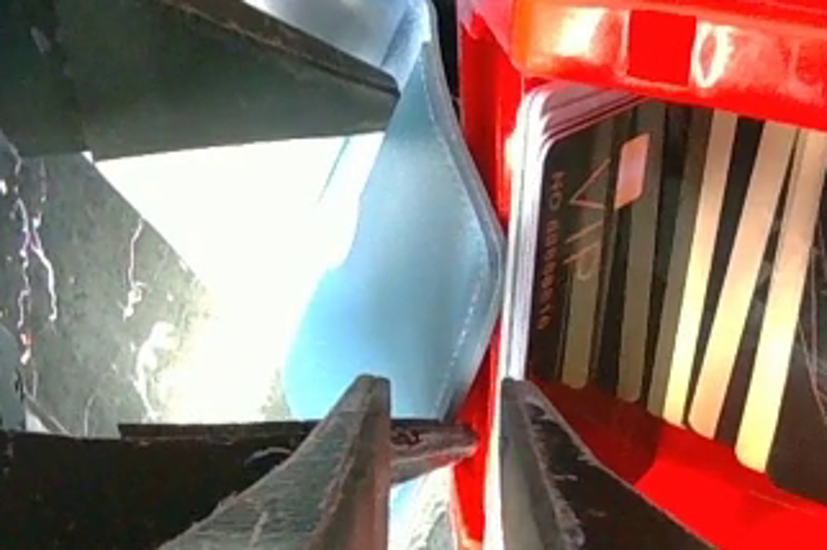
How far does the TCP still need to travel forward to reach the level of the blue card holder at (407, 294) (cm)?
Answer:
~5 centimetres
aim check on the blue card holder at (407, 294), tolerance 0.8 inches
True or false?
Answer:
false
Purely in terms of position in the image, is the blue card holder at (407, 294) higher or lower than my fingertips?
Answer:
higher
